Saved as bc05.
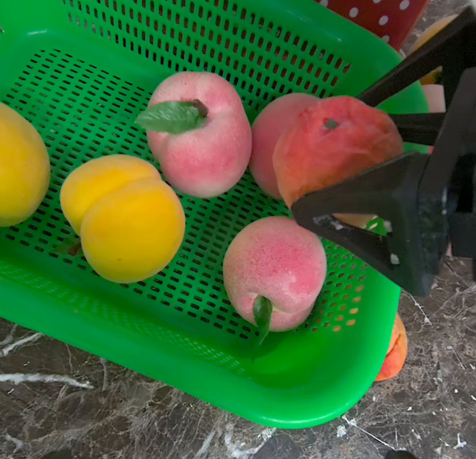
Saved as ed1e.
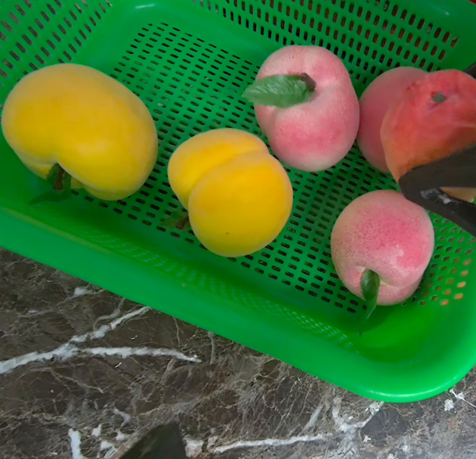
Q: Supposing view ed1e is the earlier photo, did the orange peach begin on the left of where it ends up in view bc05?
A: No
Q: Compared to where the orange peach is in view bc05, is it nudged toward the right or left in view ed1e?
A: Right
